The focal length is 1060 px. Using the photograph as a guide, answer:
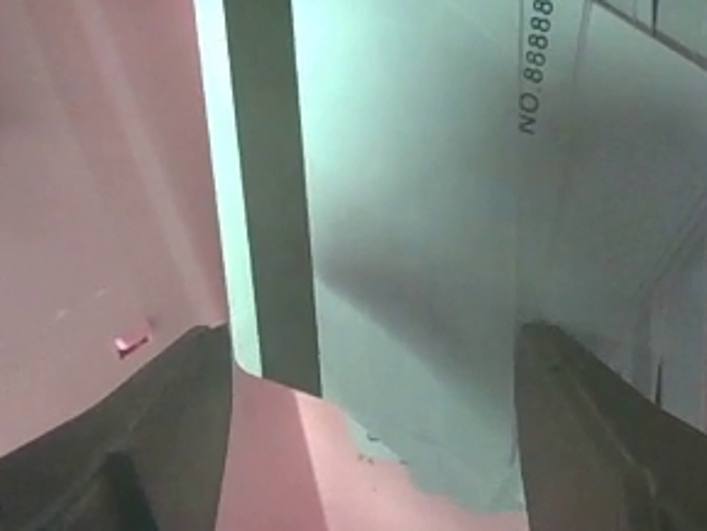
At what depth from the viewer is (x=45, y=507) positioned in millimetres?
84

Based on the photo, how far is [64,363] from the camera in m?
0.15

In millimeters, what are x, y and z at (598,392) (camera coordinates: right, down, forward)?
(25, 13, 110)

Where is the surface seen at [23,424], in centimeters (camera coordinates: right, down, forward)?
(-4.5, 2.2, 14.9)

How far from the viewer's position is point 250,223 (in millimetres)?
167

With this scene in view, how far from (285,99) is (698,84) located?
5.9 cm

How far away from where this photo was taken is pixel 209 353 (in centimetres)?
13.1

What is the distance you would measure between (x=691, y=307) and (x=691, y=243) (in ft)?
0.03

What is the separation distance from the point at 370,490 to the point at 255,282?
54mm

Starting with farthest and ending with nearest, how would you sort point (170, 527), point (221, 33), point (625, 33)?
point (221, 33) > point (625, 33) > point (170, 527)

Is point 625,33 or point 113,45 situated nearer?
point 625,33

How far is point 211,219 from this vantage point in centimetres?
17.9

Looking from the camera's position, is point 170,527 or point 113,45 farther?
point 113,45

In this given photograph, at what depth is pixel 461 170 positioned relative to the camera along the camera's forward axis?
145 millimetres

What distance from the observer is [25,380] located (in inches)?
5.85

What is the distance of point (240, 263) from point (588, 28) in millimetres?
70

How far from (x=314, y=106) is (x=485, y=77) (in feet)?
0.09

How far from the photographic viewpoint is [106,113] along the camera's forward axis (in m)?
0.16

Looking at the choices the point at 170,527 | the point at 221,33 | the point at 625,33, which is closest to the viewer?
the point at 170,527

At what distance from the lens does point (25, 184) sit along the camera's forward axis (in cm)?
14.6

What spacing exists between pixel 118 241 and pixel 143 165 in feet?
0.04

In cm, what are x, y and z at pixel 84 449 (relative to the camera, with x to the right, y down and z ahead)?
(-2.4, 1.6, 9.7)
